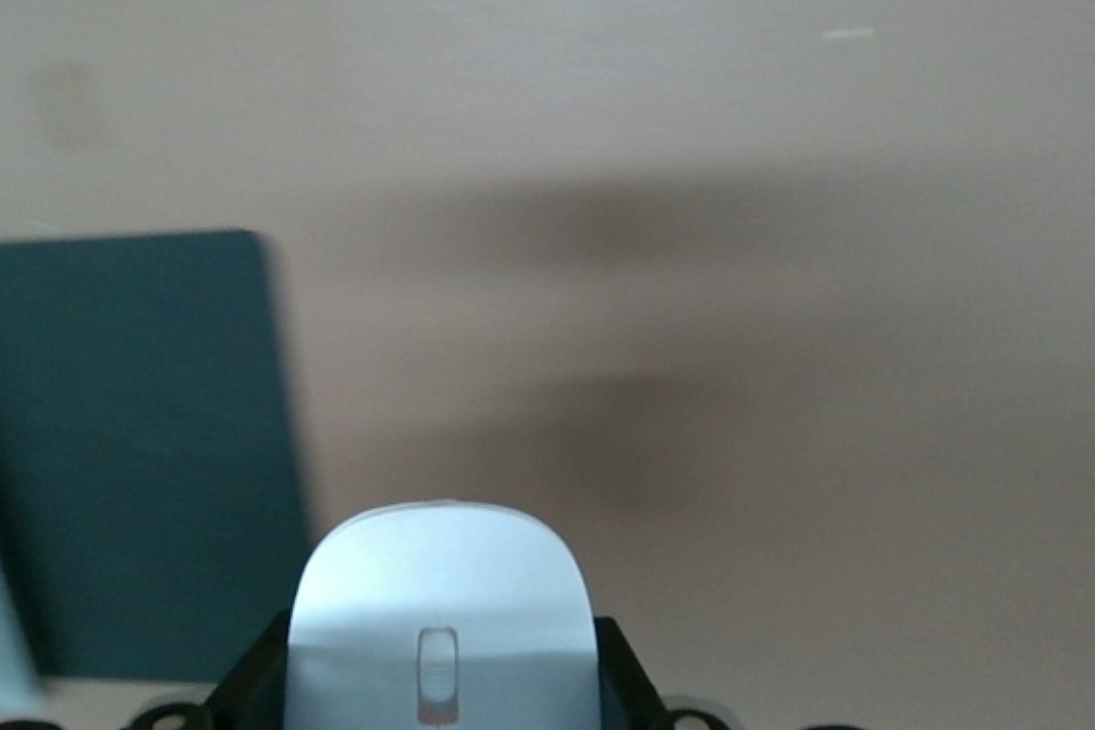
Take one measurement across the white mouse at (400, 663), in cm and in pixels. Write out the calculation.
Real size ~ 5.5 cm
Endpoints: (287, 663), (595, 663)
Size in the image = 595 - 287 = 308 px
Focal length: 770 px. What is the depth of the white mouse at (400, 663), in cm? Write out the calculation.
Depth = focal length * real size / size in the image = 770 * 5.5 / 308 = 13.8 cm
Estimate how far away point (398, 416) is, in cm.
30.3
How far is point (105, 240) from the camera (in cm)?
29.3
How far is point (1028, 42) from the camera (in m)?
0.235
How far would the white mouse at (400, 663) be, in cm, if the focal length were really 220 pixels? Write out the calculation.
Depth = focal length * real size / size in the image = 220 * 5.5 / 308 = 3.9 cm
